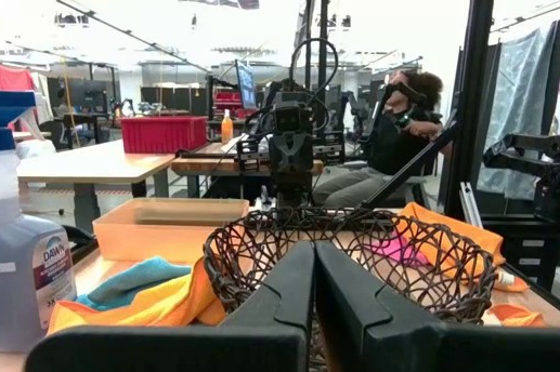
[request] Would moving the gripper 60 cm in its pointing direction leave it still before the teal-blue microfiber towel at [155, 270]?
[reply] No.
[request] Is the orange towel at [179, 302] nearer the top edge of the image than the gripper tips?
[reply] No.
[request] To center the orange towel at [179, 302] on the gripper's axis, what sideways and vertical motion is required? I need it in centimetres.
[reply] Go 12.7 cm to the left and 18.6 cm down.
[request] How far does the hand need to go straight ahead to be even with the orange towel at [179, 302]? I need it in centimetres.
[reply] About 22.7 cm, forward only.
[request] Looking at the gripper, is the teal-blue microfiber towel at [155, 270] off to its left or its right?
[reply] Left, no doubt.
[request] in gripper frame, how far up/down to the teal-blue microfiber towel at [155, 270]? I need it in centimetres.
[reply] Shift 18.8 cm down.
